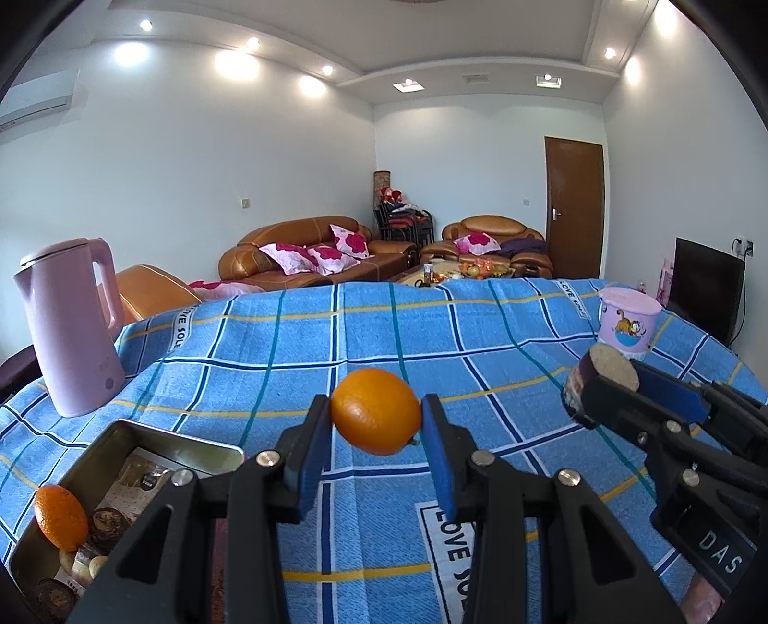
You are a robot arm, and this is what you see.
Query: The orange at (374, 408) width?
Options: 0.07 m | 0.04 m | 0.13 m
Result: 0.04 m
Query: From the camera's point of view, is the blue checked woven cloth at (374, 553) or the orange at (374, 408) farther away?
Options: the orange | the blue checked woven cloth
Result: the blue checked woven cloth
